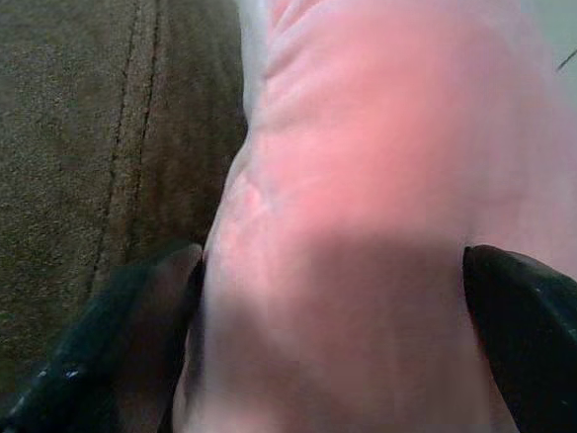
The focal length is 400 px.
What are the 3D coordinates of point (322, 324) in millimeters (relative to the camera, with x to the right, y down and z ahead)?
(7, 21, 80)

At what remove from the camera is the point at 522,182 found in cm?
11.8

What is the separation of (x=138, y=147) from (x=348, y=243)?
87 mm

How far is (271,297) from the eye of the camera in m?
0.083

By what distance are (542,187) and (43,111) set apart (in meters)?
0.155

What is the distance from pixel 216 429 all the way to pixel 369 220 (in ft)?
0.176

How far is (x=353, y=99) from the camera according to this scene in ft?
0.318

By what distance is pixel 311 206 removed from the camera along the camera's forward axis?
8.8cm

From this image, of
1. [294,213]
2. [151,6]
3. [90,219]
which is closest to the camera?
[294,213]

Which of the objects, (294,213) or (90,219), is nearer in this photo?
(294,213)

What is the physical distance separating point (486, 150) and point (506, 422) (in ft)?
0.217

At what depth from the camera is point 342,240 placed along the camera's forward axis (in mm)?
84

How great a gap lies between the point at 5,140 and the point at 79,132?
0.020 metres

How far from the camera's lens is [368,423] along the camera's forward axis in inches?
3.17

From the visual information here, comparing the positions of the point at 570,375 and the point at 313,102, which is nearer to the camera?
the point at 570,375

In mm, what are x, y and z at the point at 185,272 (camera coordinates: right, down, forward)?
(-24, 13, 94)

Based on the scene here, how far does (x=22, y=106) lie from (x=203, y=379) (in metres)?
0.095

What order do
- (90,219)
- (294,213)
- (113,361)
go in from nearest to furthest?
1. (113,361)
2. (294,213)
3. (90,219)

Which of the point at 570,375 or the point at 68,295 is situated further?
the point at 68,295

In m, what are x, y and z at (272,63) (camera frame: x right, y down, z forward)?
(-0.005, -0.045, 0.121)

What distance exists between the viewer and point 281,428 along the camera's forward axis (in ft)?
0.257

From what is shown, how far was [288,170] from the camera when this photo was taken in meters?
0.095

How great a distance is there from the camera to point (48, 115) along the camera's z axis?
0.125m
